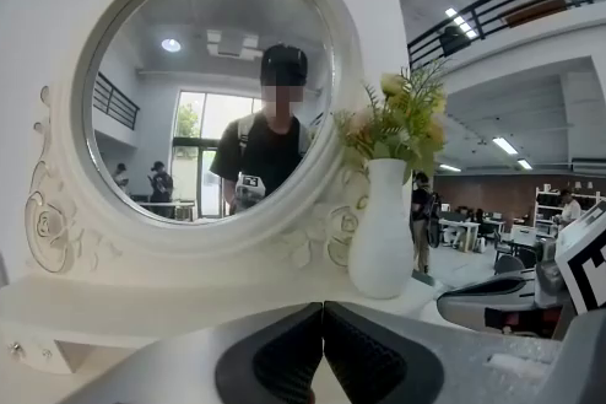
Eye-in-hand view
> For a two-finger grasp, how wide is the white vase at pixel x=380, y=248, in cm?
Somewhere near 7.3 centimeters.
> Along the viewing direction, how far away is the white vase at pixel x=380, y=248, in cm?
24.2 centimeters.
